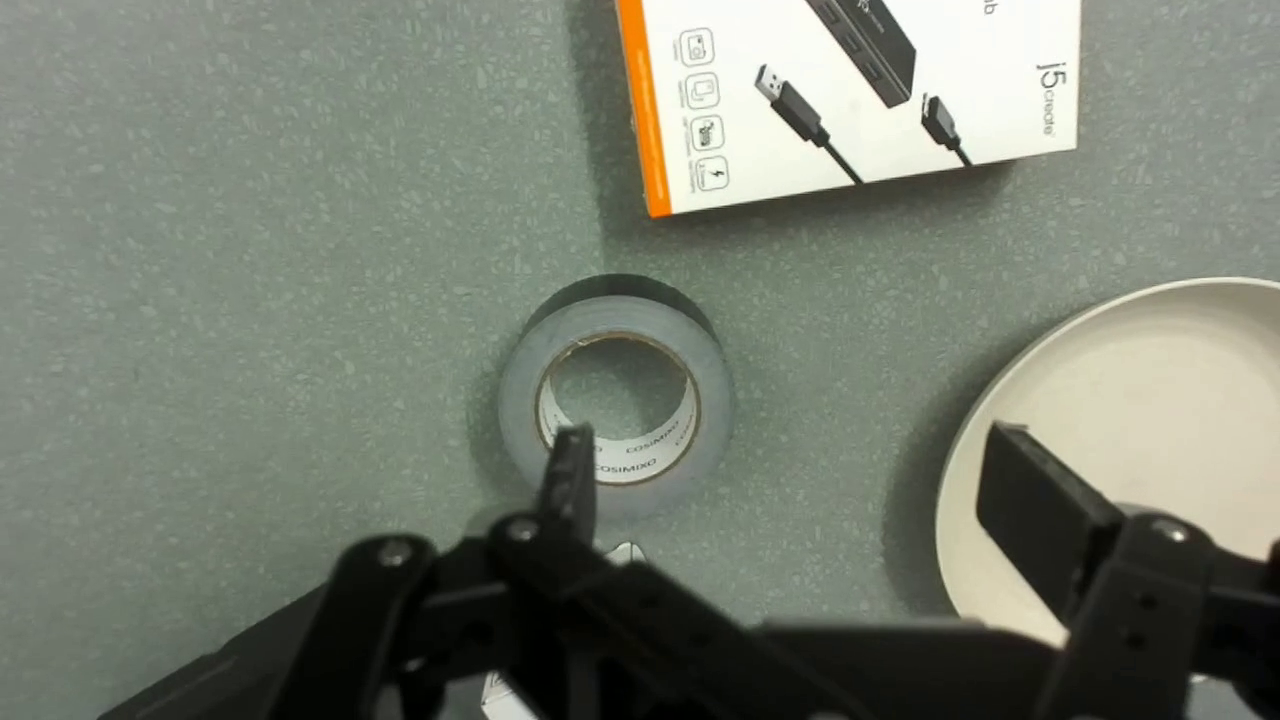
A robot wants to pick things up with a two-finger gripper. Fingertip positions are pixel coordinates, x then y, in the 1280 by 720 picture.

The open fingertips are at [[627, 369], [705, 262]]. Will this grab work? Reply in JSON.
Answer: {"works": true}

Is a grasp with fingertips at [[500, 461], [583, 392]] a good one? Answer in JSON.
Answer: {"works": true}

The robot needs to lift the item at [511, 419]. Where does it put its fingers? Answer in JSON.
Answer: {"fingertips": [[668, 390], [747, 393]]}

